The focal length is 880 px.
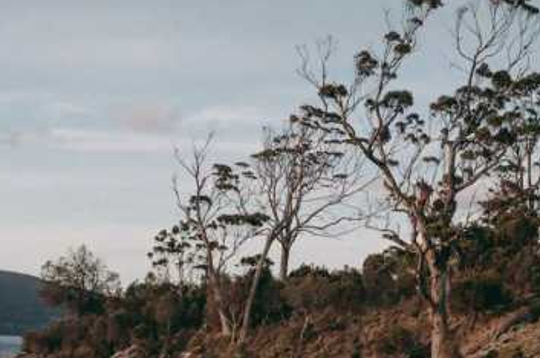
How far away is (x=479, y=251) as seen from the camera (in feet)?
196

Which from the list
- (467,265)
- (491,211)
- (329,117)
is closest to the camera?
(329,117)

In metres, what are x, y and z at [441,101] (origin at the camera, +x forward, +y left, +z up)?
(40.33, -7.76, 3.48)

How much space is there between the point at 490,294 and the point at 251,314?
859 inches

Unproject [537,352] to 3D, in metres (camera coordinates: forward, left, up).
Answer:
(39.29, -11.96, -7.76)

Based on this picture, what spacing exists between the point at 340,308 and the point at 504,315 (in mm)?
18465

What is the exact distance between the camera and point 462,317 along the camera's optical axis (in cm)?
5147

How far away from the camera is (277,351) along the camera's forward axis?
6064 cm

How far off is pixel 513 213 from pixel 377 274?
1721 cm

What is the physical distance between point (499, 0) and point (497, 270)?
24.5 meters

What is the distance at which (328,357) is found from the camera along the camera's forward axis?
56426mm

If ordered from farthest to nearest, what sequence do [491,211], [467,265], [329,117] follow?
[467,265] → [491,211] → [329,117]

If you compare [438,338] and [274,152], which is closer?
[438,338]

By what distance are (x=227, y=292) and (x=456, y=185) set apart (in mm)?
33472

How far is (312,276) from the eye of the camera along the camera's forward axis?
7011cm

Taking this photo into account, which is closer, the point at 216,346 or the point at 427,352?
the point at 427,352

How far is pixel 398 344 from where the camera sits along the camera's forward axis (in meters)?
48.5

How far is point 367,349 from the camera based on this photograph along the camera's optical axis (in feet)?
178

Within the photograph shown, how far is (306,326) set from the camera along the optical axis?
62.7 m

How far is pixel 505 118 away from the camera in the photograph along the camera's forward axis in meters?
39.9

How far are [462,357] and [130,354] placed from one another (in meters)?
36.6

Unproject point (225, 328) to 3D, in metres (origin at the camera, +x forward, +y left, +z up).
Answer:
(66.89, 3.38, -11.37)

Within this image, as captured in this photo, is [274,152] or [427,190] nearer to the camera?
[427,190]
